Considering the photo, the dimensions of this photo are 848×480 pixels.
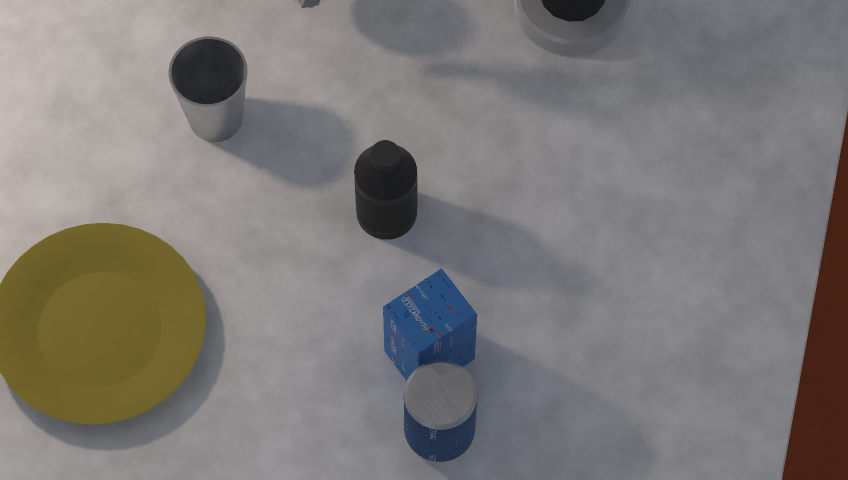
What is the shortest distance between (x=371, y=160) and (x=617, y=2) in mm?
378

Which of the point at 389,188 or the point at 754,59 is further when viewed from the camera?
the point at 754,59

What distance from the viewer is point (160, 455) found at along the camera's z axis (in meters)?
2.62

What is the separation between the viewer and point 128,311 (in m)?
2.68

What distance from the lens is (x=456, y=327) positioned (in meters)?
2.54

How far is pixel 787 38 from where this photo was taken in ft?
9.25

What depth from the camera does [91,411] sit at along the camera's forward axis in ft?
8.61

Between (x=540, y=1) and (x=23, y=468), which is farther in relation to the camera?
(x=540, y=1)

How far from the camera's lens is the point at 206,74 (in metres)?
2.75

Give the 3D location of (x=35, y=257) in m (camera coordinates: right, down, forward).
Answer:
(-0.414, 0.019, 2.690)

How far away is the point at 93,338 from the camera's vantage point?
2.67m

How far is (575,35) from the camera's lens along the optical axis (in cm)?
278.1

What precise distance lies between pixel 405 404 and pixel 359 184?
248mm

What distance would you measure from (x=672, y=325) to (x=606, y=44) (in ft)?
1.11

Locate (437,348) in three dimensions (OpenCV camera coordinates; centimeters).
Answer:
(1.4, 11.0, 255.7)

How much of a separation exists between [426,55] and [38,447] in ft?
2.01
